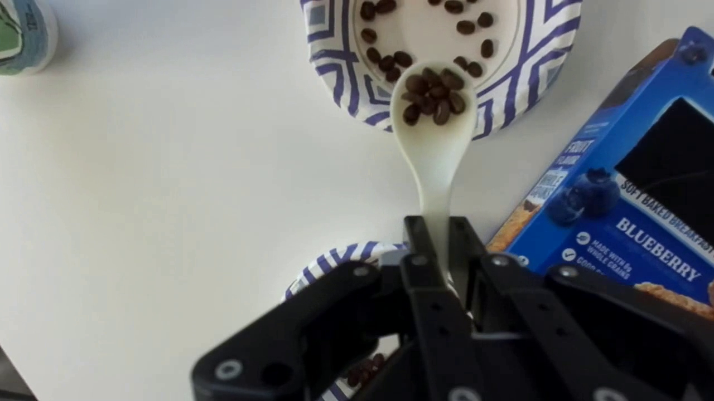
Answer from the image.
the spot at pixel x=387, y=63 distance from viewpoint (cm):
24.8
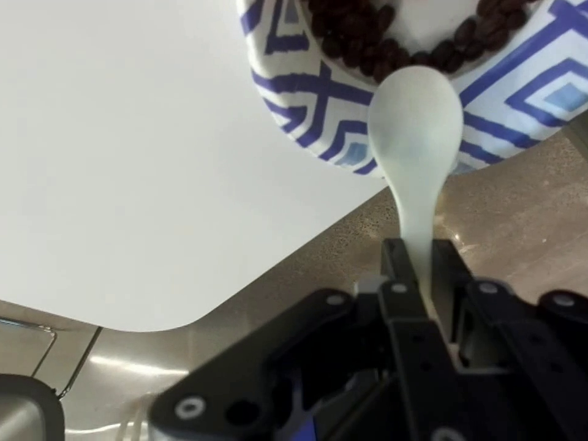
the spot at pixel x=38, y=182 distance from viewpoint (cm):
22.2
